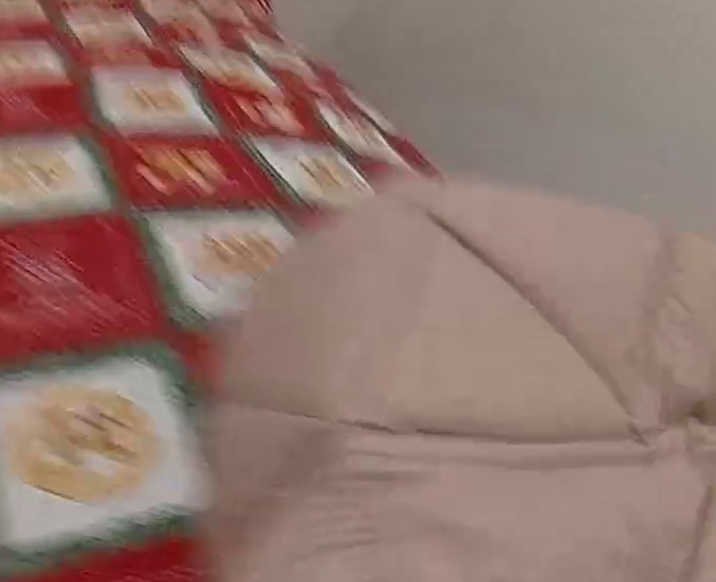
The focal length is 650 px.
The actual distance between the surface at 130,275 and the surface at 10,390 is close to 0.082 m.
Along the camera's viewing axis, the surface at 217,168 is 0.369 m out.
The surface at 579,119 lies at a distance from the surface at 213,152 of about 0.972 m.
The Euclidean distance from the surface at 136,251 to the surface at 120,398 measures 0.088 m.
Of the surface at 213,152 and the surface at 579,119, the shallower in depth is the surface at 213,152.
